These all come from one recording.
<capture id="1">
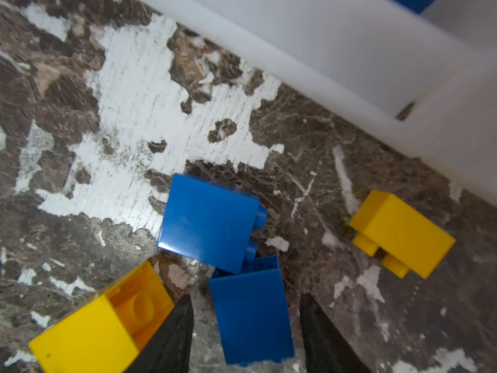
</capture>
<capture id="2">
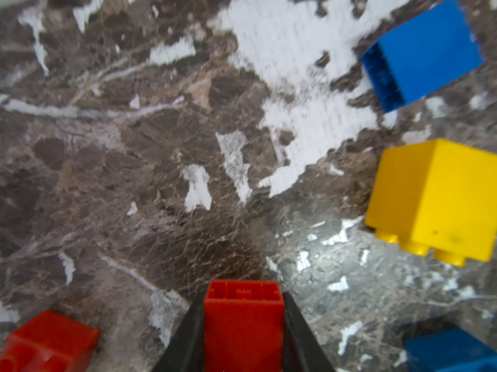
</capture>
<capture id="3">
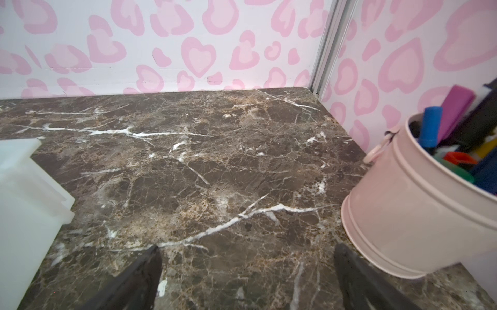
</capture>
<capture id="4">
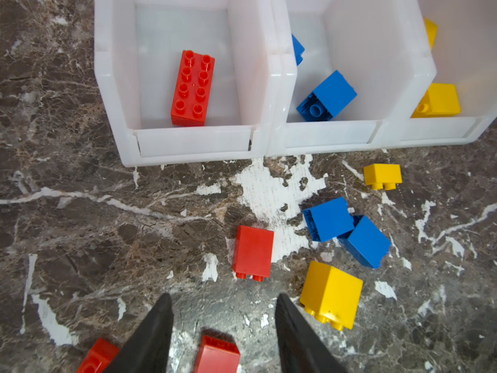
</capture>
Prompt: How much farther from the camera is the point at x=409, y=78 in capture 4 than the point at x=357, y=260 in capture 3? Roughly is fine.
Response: 4 inches

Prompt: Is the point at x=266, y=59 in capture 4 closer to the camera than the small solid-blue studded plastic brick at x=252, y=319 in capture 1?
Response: no

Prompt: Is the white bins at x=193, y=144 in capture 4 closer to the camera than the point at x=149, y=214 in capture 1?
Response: no

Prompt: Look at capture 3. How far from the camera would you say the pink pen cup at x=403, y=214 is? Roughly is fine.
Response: 5 inches

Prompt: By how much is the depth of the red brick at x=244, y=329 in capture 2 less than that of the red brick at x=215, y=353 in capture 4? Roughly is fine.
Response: 3 inches

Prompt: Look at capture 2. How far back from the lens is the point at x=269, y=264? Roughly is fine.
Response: 4 inches

